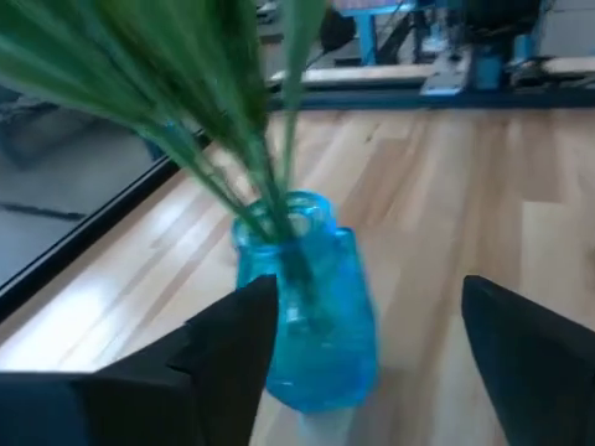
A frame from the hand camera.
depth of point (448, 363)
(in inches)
Around 9.5in.
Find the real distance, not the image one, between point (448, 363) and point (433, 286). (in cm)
Around 6.6cm.
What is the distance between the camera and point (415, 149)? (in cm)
Around 46.1cm.
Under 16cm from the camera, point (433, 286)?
No.
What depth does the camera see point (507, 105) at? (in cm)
Around 49.3cm.
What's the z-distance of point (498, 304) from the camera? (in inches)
Around 3.3in.
